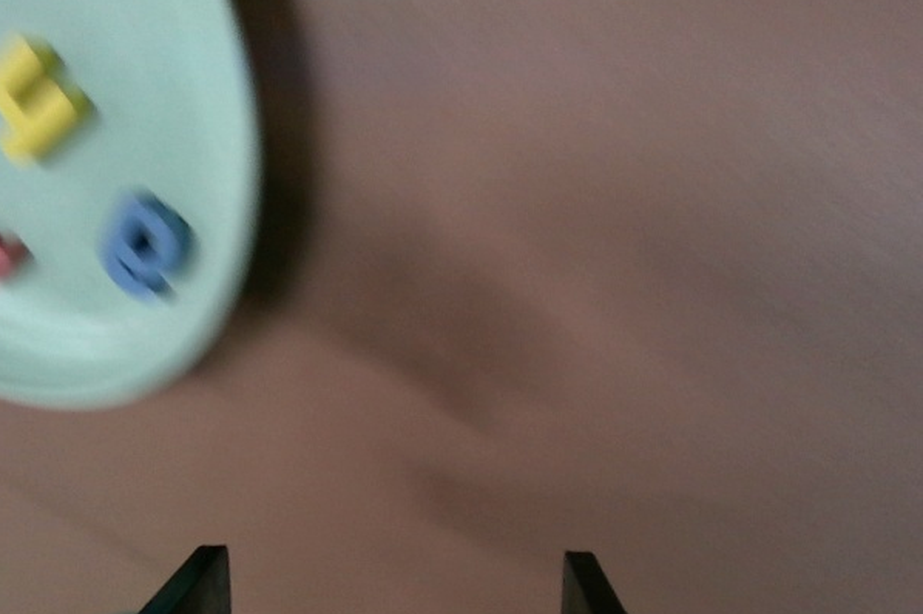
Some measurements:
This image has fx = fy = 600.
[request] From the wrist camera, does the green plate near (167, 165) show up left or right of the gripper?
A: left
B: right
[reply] A
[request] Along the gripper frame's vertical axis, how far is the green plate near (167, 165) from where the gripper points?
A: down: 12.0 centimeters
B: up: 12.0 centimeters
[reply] B
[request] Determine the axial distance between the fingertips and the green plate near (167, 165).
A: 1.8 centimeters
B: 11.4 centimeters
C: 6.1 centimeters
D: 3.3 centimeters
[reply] D
